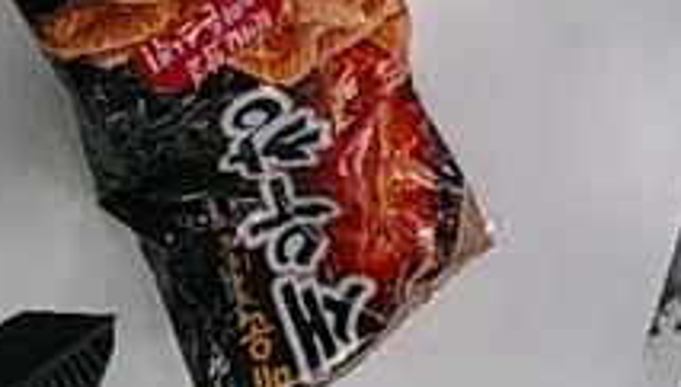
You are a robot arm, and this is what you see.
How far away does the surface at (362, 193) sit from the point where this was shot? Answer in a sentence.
The camera is separated from the surface at (362, 193) by 29 cm.
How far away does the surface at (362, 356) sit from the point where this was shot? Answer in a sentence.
The camera is separated from the surface at (362, 356) by 30 cm.
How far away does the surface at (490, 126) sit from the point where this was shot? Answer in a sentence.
The camera is separated from the surface at (490, 126) by 41 cm.
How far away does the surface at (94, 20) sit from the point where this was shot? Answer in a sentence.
The camera is separated from the surface at (94, 20) by 20 cm.
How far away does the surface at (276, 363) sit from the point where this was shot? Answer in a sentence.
The camera is separated from the surface at (276, 363) by 27 cm.
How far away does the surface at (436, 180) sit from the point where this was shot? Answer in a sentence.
The camera is separated from the surface at (436, 180) by 32 cm.
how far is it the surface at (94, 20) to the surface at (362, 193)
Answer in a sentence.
The vector from the surface at (94, 20) to the surface at (362, 193) has a length of 13 cm.
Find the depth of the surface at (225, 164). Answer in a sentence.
The camera is separated from the surface at (225, 164) by 26 cm.
